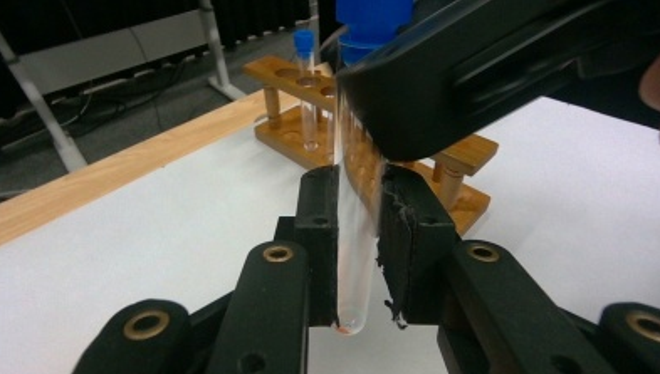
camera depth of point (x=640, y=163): 0.36m
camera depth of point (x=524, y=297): 0.06m
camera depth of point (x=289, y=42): 2.33m
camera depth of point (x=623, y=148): 0.38m
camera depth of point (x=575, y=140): 0.39m
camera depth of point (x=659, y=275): 0.26m
